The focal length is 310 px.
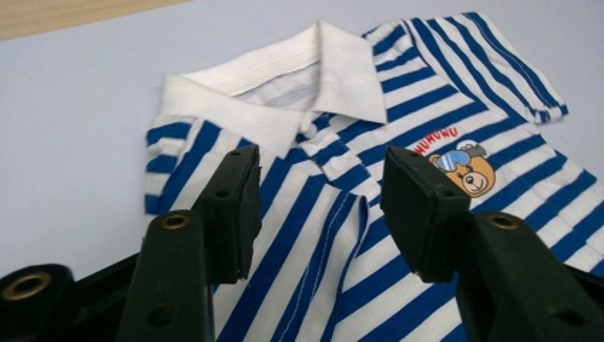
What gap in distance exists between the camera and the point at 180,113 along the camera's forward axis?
0.515 ft

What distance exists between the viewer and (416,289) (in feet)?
0.461

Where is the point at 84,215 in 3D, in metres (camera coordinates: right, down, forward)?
(-0.098, 0.021, 0.139)

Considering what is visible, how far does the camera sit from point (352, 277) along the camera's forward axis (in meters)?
0.140

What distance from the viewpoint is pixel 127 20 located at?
0.207m

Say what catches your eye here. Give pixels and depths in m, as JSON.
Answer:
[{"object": "bear badge", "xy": [463, 166], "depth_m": 0.180}]

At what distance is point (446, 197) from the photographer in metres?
0.073

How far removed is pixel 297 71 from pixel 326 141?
54mm

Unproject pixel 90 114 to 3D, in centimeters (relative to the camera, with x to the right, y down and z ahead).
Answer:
(-11.4, -3.0, 16.6)

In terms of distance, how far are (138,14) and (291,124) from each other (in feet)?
0.472

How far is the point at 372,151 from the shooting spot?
175mm

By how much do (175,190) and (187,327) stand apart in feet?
0.307

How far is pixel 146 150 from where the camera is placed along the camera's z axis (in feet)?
0.525

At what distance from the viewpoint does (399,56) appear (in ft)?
0.718

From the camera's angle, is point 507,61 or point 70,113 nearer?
point 70,113

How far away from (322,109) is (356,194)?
49 mm

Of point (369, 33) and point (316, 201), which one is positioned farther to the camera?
point (369, 33)
